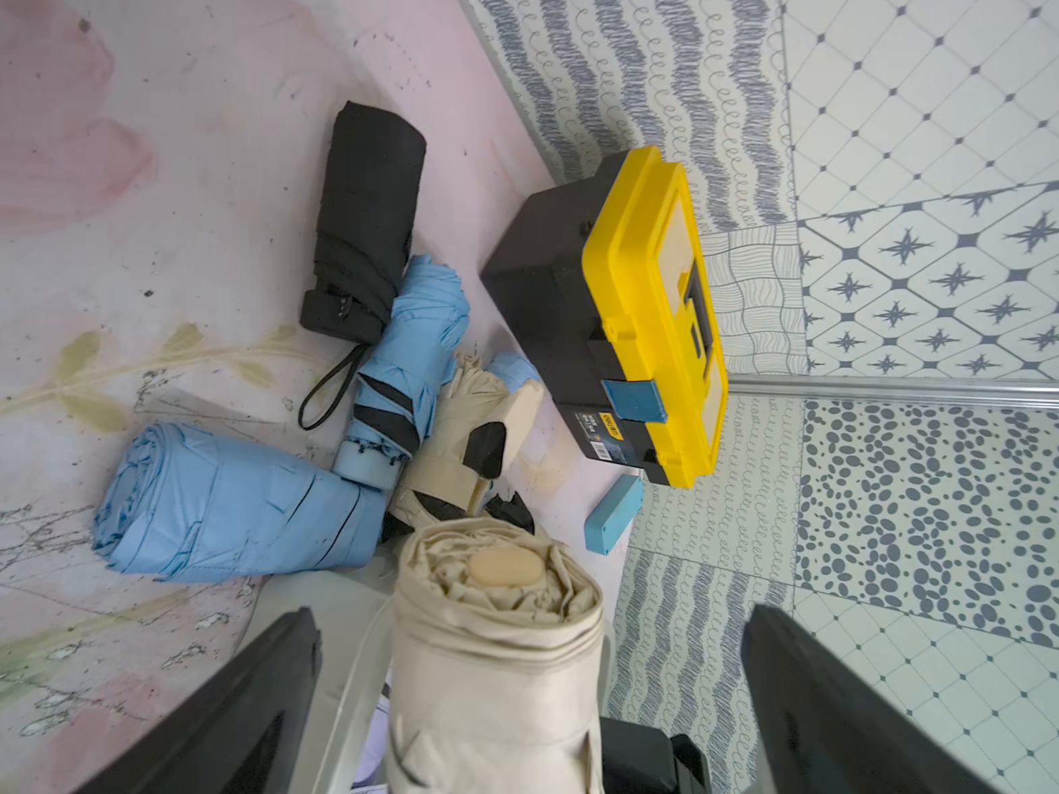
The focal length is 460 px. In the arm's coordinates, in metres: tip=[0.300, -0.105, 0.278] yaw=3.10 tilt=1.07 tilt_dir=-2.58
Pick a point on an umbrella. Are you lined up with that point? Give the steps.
Umbrella: at (495, 673)
Where the gripper would land if it went straight down: (146, 508)
Error right in the image ~ 0.014 m
Error up in the image ~ -0.018 m
Image right, in the arm's axes = (cos(yaw), sin(yaw)) = (cos(3.10), sin(3.10)) = (-0.999, 0.042)
Image up, in the arm's axes = (-sin(yaw), cos(yaw)) = (-0.042, -0.999)
Move = error right * image right + error up * image up = 0.014 * (-0.999, 0.042) + (-0.018) * (-0.042, -0.999) = (-0.013, 0.019) m
Target = tip + move = (0.300, -0.105) + (-0.013, 0.019) = (0.287, -0.086) m
Length of the move = sqrt((-0.013)**2 + 0.019**2) = 0.023 m
Lined up (within 0.02 m)? 0.023 >= 0.02, so no
